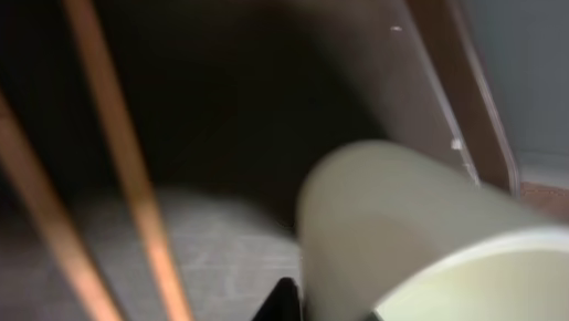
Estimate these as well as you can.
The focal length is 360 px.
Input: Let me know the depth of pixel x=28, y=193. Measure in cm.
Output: ~11.5 centimetres
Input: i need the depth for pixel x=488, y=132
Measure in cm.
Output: ~16.9 centimetres
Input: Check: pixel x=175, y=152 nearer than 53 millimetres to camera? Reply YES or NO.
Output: NO
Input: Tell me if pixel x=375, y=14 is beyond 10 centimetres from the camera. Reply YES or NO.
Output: YES
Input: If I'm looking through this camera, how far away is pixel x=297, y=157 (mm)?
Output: ~142 millimetres
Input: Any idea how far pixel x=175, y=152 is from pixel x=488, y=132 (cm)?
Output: ~14.5 centimetres
